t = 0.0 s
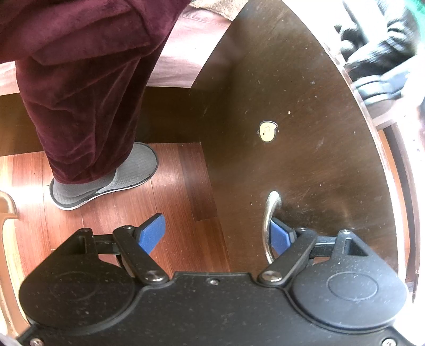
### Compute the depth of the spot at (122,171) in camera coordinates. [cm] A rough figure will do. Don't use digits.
forty-two centimetres

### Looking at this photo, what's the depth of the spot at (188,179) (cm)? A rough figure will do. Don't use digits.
fifty-four centimetres

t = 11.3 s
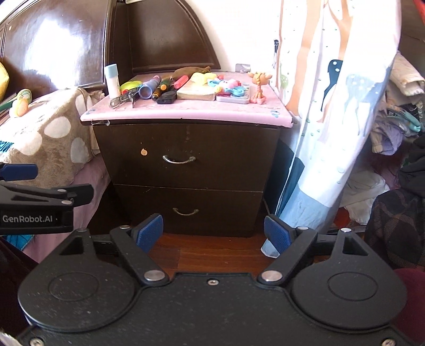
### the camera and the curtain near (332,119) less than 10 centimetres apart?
no

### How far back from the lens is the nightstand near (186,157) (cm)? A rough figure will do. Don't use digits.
forty-four centimetres

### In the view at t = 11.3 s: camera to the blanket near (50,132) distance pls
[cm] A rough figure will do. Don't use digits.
thirty-four centimetres

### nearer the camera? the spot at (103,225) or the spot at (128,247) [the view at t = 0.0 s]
the spot at (128,247)

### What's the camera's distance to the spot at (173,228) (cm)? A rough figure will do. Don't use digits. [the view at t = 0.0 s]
forty-eight centimetres

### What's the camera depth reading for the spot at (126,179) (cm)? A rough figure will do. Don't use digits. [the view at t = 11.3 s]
fifty centimetres

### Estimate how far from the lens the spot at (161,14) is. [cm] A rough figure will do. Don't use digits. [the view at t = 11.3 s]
forty-nine centimetres

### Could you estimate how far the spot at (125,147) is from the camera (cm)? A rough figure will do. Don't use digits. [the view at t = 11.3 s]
forty-three centimetres

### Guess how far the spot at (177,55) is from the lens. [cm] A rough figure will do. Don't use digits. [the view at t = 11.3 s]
sixty centimetres

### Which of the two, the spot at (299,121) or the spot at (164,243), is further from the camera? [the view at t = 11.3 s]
the spot at (164,243)

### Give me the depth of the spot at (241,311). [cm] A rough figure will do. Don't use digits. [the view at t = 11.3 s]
four centimetres

